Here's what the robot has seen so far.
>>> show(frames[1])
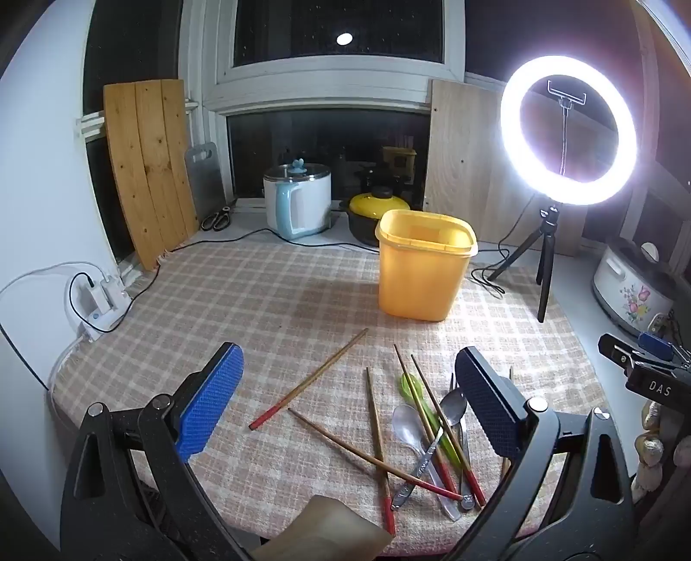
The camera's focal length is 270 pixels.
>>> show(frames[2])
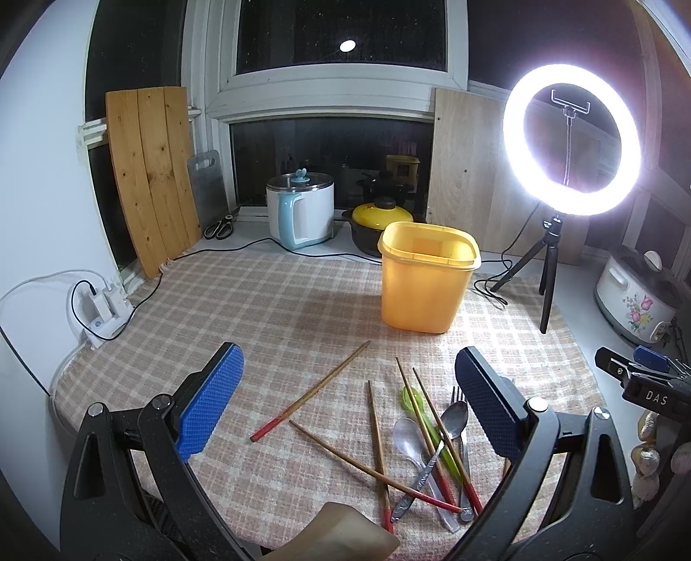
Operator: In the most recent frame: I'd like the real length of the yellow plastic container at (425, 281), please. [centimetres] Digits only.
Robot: 17.5
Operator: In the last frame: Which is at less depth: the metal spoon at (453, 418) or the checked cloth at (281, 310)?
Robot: metal spoon
